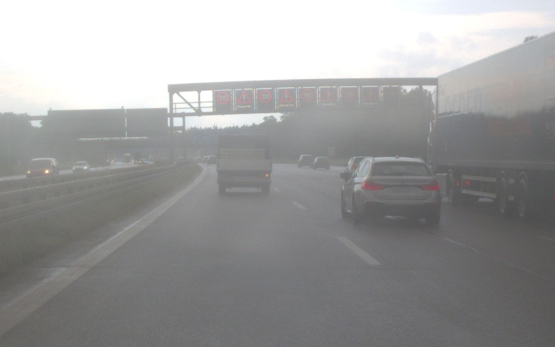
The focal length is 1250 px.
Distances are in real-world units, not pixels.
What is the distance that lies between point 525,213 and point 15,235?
1033cm

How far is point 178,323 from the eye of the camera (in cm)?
1133

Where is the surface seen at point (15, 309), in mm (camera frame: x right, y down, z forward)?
(-2661, 1372, 12634)

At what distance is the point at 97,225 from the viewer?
24.4 meters

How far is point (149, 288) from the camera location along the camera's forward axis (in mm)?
14111

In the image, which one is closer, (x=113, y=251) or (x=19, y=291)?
(x=19, y=291)

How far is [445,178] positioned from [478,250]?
5.08 ft

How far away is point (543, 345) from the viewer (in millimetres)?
10200

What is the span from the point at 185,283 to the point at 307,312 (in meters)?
3.40

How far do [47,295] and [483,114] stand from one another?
41.3 feet

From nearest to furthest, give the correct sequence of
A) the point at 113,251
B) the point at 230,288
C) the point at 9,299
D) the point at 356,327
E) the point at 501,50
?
the point at 356,327
the point at 9,299
the point at 230,288
the point at 113,251
the point at 501,50

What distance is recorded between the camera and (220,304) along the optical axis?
42.8ft

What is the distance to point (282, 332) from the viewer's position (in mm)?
10864

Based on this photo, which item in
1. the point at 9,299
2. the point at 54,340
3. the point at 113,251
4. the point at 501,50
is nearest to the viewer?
the point at 54,340

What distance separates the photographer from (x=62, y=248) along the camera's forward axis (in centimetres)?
1933

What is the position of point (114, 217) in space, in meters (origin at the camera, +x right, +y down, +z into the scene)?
(-3.61, 0.96, 27.51)

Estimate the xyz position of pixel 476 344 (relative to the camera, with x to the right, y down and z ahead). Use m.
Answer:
(1.63, 1.39, 10.22)

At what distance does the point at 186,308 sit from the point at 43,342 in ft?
7.22

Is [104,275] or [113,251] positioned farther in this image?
[113,251]

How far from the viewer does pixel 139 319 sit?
11.7 metres

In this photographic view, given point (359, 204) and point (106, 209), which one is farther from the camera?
point (106, 209)

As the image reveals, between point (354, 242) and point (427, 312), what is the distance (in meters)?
9.76

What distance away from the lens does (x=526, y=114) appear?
78.2 ft
